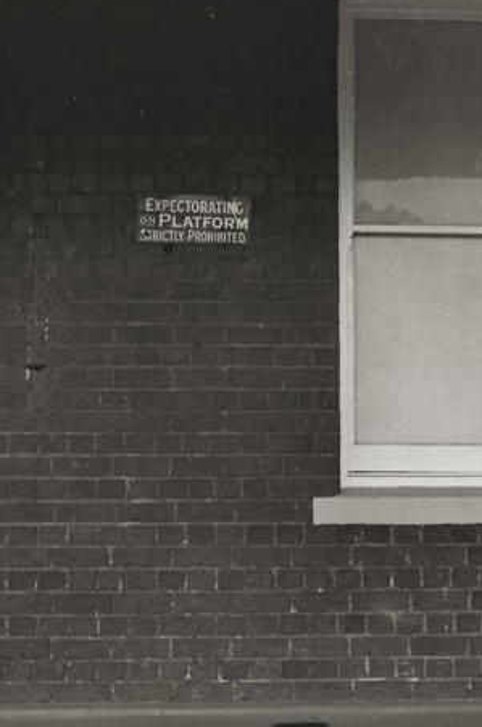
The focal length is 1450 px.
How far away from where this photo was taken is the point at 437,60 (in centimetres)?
640

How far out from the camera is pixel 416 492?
244 inches

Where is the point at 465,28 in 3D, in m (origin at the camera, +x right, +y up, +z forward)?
(1.00, 1.49, 6.40)

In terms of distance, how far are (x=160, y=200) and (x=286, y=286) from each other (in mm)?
650

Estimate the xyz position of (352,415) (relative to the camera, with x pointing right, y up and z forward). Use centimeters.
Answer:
(47, -22, 624)

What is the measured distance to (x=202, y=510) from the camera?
611 cm

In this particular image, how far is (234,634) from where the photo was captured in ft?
20.0

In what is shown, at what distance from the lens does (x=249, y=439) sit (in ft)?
20.2

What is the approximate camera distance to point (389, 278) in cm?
634

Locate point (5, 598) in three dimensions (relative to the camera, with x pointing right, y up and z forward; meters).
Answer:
(-0.97, -0.97, 6.02)

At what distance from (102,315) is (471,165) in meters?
1.76

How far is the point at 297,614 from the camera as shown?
20.1 feet

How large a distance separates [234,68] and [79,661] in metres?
2.59

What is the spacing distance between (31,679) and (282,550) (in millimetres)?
1158

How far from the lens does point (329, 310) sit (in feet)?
20.4

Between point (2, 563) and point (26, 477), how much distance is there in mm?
362

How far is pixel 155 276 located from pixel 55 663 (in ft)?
5.42

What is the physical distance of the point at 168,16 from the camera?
6.20 m
